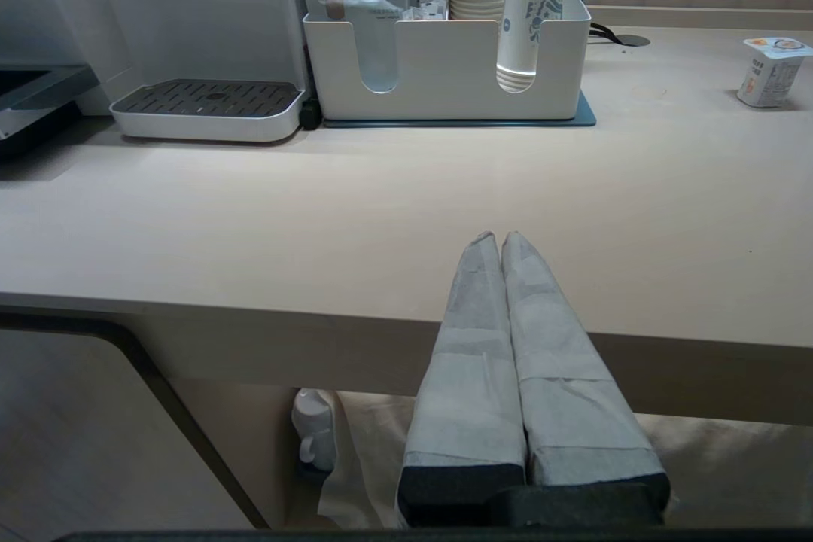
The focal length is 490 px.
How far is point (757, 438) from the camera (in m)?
0.596
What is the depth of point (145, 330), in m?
0.380
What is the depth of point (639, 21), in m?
0.808
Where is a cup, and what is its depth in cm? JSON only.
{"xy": [774, 72], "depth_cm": 54.3}
